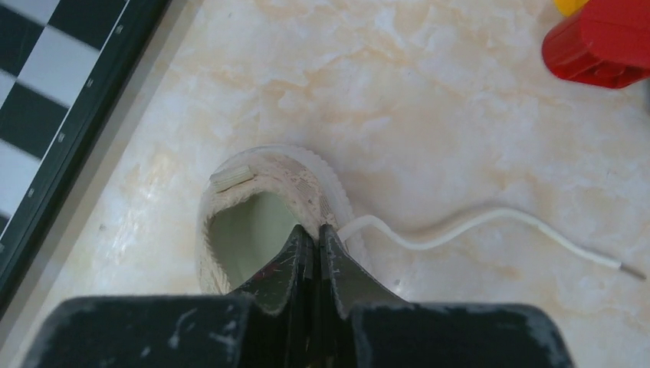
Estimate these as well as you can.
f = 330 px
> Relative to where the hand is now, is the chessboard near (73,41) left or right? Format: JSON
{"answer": "left"}
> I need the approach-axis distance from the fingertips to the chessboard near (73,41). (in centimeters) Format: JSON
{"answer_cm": 10.6}
